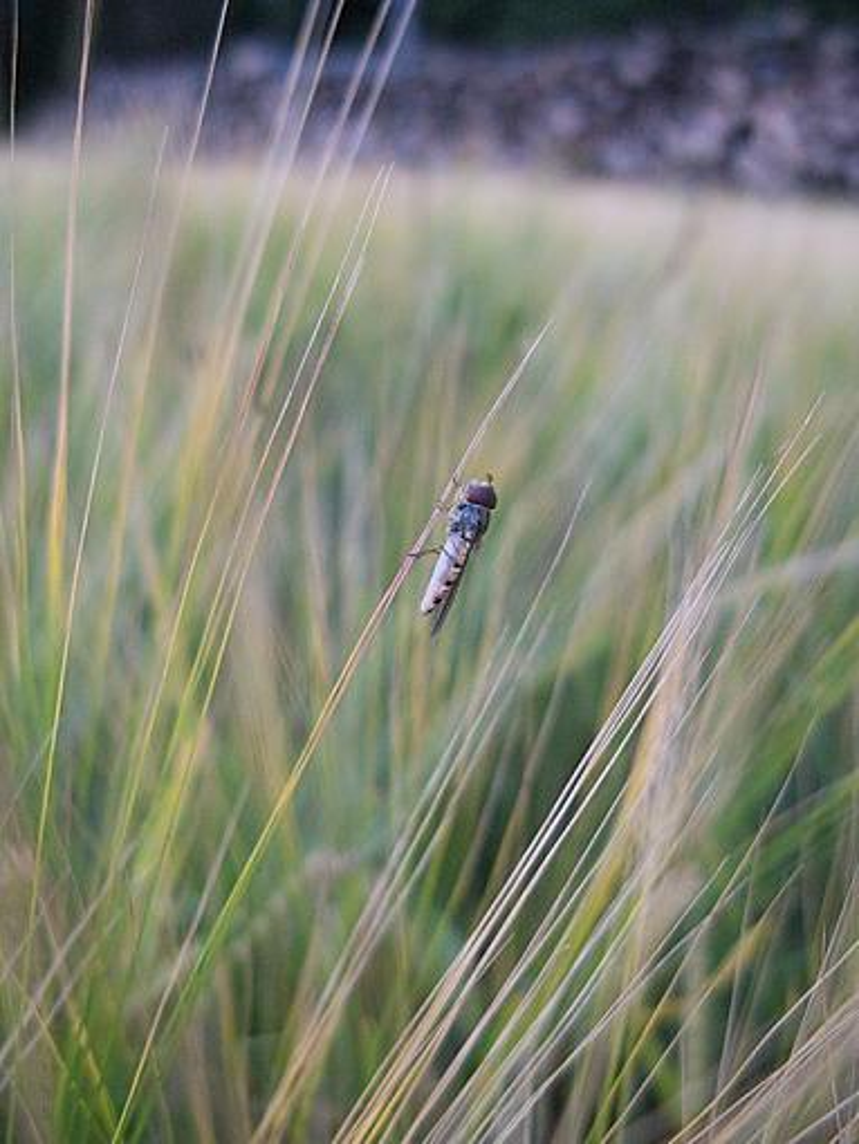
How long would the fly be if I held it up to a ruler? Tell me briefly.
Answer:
Measured along its longest side, the fly is about 1.1 cm.
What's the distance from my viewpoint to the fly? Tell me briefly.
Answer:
The fly appears at a camera distance of 13.7 cm.
